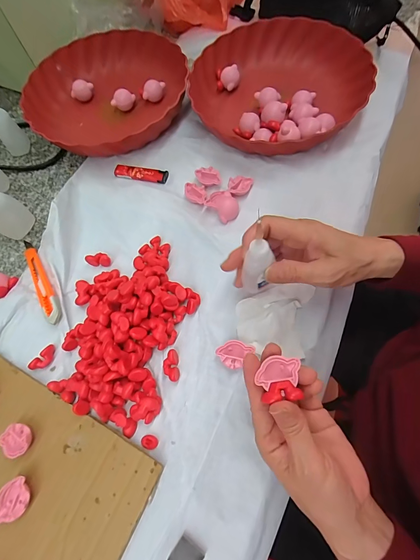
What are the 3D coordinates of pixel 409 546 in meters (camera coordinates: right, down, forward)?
(0.157, 0.210, 0.235)

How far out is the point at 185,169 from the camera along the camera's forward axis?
1.366 ft

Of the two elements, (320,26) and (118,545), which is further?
(320,26)

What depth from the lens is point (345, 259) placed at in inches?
10.34

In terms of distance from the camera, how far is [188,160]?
0.42m

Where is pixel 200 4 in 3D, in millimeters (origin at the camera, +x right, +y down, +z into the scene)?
(-16, -480, 520)

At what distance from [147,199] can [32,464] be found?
12.47 inches

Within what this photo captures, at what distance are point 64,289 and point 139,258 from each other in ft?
0.32

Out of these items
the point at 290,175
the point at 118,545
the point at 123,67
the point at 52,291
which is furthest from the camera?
the point at 123,67

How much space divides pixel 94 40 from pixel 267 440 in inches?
24.31

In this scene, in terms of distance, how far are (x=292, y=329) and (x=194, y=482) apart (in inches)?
6.76

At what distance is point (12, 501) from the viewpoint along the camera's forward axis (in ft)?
0.86

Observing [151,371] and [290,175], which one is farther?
[290,175]

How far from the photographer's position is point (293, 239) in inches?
10.66

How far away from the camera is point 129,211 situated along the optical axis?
1.301 feet

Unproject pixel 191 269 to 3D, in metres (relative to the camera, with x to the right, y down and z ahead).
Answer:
(-0.022, -0.013, 0.359)

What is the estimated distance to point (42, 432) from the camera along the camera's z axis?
0.29m

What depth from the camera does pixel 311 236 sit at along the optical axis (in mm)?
263

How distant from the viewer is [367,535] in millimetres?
216

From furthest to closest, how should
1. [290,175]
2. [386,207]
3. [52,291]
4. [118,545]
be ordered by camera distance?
[386,207]
[290,175]
[52,291]
[118,545]

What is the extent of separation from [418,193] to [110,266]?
1.34 meters

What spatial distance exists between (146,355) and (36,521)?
0.558ft
